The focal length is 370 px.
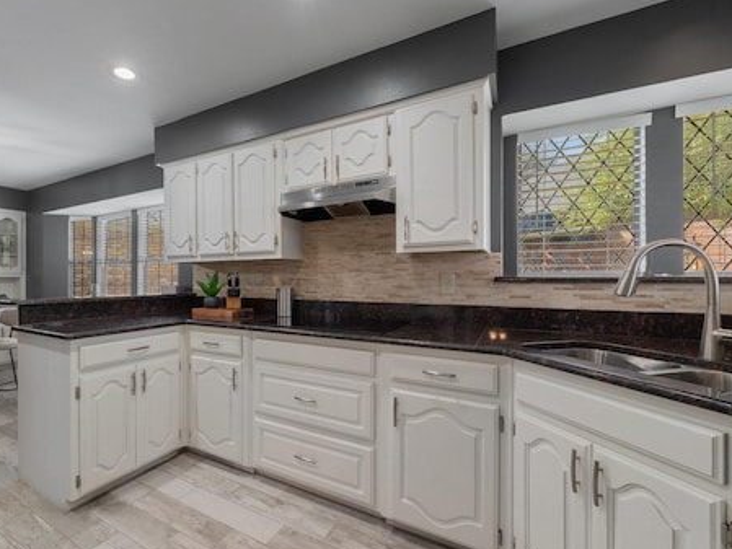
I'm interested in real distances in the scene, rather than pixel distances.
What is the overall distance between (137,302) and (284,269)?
111 centimetres

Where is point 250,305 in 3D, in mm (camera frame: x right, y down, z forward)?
(-958, 249, 2822)

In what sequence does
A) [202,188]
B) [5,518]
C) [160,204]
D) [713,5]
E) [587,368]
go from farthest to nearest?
[160,204] > [202,188] > [713,5] > [5,518] > [587,368]

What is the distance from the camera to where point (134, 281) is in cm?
429

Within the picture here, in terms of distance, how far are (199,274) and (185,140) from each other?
1.10m

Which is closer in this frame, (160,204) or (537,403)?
(537,403)

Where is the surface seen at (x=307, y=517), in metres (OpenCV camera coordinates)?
(-0.31, 1.22, 1.79)

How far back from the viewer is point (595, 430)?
1.26m

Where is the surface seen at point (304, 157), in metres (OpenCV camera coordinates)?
(-0.42, -0.74, 2.28)

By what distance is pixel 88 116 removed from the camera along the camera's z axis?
2527 mm

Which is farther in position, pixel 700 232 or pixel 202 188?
pixel 202 188

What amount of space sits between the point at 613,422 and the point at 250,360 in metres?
1.66

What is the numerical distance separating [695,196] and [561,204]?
54cm

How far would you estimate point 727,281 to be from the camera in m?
1.84

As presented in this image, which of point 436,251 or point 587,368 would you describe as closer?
point 587,368

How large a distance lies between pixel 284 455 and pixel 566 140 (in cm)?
240

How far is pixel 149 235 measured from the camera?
420 cm

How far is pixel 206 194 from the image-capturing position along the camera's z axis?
101 inches

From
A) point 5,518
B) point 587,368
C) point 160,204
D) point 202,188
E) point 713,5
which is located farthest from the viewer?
point 160,204

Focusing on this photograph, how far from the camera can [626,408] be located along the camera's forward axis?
3.90 feet

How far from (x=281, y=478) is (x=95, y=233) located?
4501mm

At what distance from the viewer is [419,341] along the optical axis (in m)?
1.69

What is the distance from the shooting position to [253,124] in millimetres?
2415
